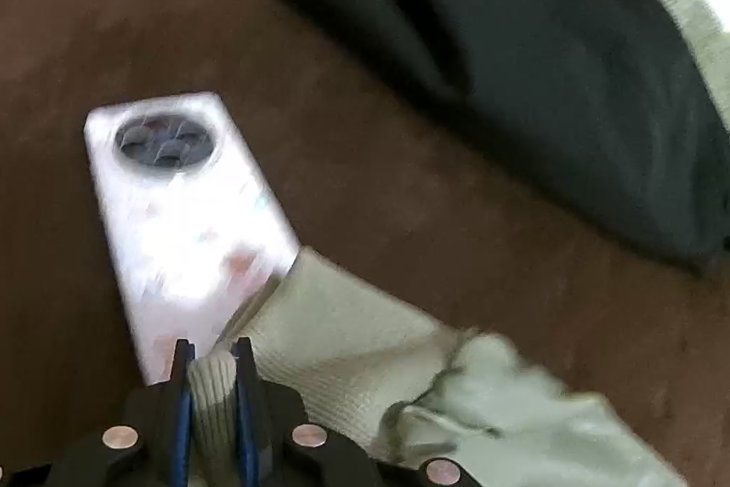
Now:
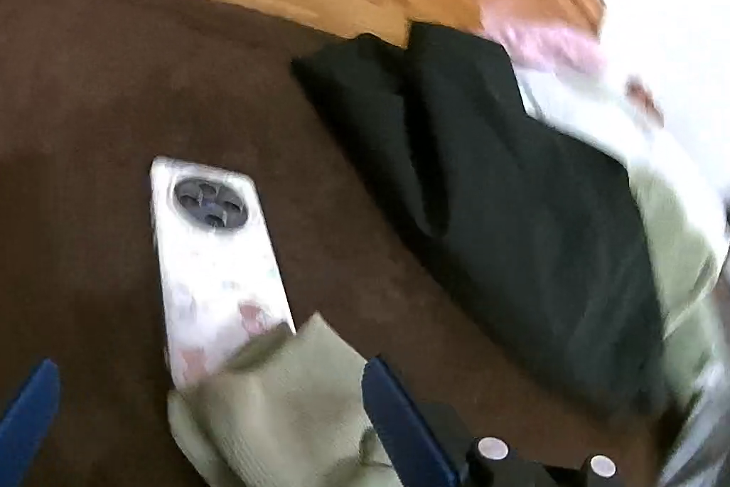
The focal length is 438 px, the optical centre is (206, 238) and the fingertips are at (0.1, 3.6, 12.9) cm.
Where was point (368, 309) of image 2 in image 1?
[397, 213]
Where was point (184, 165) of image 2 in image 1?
[125, 108]
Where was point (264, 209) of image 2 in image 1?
[237, 124]
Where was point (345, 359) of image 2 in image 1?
[348, 304]
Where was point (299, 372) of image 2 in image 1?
[288, 340]
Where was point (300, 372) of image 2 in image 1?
[289, 340]
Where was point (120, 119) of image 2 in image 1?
[45, 84]
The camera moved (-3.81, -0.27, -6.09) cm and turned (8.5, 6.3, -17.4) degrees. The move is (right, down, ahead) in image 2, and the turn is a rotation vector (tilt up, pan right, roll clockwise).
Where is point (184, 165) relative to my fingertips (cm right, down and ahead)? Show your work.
Same point in image 1: (125, 108)
Lens distortion: small
Corrected for the turn = (125, 108) rotated by (-8.5, -6.3, 17.4) degrees = (111, 148)
Disparity in x = 111 - 184 = -73 px
Pixels from centre = 111 - 206 = -95 px
Depth = (focal length * move right - pixels from centre * move ahead) / disparity = (438 * (-3.81) - (-95) * (-6.09)) / (-73) = (-1668.78 - 578.55) / (-73) = -2247.33 / (-73) = 30.8 cm
Right of the camera = (x - centre x) * depth / focal length = (184 - 206) * 30.8 / 438 = -1.5 cm
Down from the camera = (y - centre y) * depth / focal length = (165 - 238) * 30.8 / 438 = -5.1 cm
From the fingertips = (right, down, depth) - fingertips = (-1.5, -5.1, 30.8) - (0.1, 3.6, 12.9) = (-1.6, -8.7, 17.9) cm
Between the fingers? no
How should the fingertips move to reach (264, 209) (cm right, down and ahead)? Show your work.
Same point in image 1: (237, 124)
Lens distortion: small
Corrected for the turn = (237, 124) rotated by (-8.5, -6.3, 17.4) degrees = (211, 198)
Disparity in x = 211 - 264 = -53 px
Pixels from centre = 211 - 206 = 5 px
Depth = (focal length * move right - pixels from centre * move ahead) / disparity = (438 * (-3.81) - 5 * (-6.09)) / (-53) = (-1668.78 - (-30.45)) / (-53) = -1638.33 / (-53) = 30.9 cm
Right of the camera = (x - centre x) * depth / focal length = (264 - 206) * 30.9 / 438 = 4.1 cm
Down from the camera = (y - centre y) * depth / focal length = (209 - 238) * 30.9 / 438 = -2.0 cm
From the fingertips = (right, down, depth) - fingertips = (4.1, -2.0, 30.9) - (0.1, 3.6, 12.9) = (4.0, -5.6, 18.0) cm
Between the fingers? no
